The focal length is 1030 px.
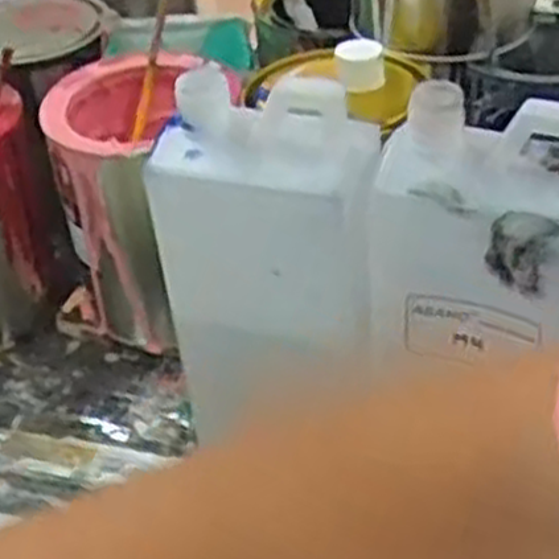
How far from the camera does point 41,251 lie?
64.8 centimetres

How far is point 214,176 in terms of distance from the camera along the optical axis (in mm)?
440

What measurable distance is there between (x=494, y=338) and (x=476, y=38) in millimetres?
199

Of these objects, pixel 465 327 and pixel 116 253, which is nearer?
pixel 465 327

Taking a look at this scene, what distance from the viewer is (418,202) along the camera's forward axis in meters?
0.414

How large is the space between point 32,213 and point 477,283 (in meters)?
0.305

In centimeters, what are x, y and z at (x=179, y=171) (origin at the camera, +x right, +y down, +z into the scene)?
(-4.3, -4.7, 44.6)

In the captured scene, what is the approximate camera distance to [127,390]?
621 mm

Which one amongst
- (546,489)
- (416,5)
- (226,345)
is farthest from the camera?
(416,5)

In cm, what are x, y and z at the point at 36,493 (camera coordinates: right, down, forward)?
(-11.8, 10.4, 50.8)

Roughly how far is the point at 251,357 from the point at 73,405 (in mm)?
162

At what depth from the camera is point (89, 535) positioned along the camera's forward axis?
0.349 meters

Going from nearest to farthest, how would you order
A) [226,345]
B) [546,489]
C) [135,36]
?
[546,489] < [226,345] < [135,36]

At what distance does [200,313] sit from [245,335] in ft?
0.078

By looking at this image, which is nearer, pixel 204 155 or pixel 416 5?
pixel 204 155

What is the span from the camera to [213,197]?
0.446 metres

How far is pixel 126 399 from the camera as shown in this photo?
609 mm

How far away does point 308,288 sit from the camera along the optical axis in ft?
1.506

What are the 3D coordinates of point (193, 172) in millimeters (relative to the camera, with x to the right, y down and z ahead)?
(-37, -46, 443)

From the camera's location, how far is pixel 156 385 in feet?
2.009

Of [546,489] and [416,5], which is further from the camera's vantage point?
[416,5]

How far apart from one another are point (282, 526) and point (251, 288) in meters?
0.166

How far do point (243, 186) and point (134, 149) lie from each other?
108mm
